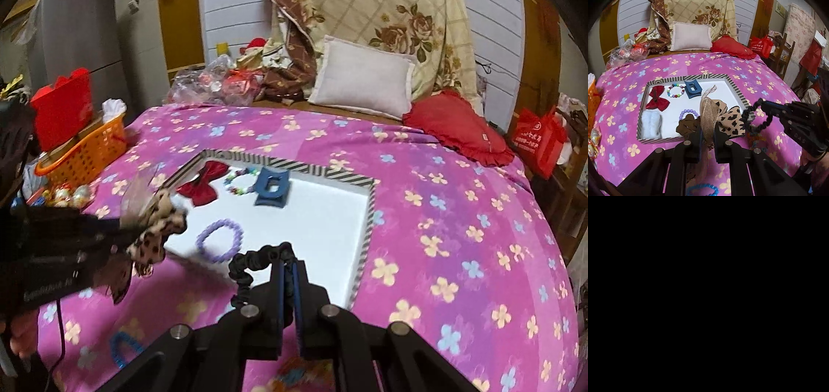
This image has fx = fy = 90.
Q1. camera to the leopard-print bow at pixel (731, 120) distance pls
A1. It's about 11.5 centimeters away.

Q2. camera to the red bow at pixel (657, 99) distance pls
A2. It's about 26.7 centimeters away.

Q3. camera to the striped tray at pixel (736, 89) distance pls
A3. It's about 33.3 centimeters away.

